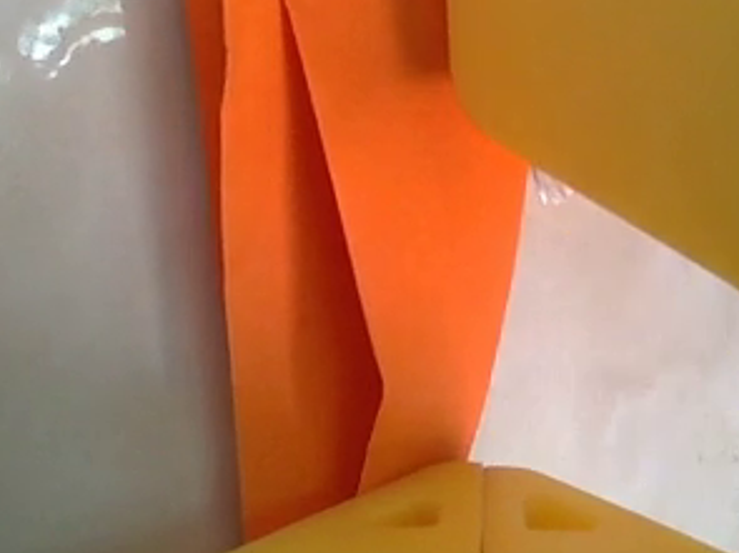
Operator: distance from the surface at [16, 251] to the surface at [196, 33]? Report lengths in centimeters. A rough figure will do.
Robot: Approximately 2cm
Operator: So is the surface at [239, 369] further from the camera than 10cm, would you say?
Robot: No
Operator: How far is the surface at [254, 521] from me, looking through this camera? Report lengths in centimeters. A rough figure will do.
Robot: Approximately 9cm
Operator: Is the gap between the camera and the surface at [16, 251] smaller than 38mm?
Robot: No
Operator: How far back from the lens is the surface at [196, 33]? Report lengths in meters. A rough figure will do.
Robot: Approximately 0.08m
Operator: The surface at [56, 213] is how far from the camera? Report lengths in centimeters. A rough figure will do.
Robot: Approximately 8cm
